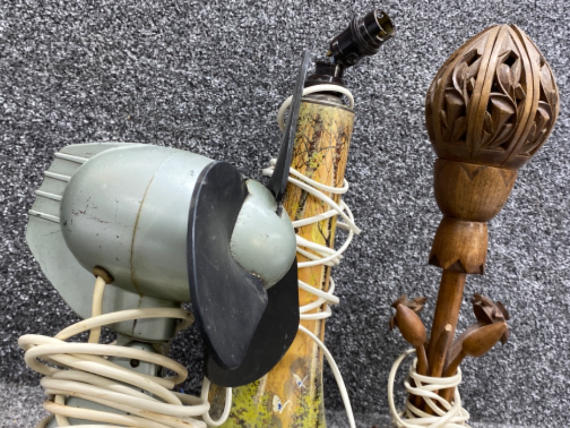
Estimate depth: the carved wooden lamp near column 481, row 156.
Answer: 65.6 centimeters
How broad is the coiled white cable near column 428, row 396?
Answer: 6.9 centimeters
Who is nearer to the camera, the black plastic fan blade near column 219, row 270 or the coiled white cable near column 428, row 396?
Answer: the black plastic fan blade
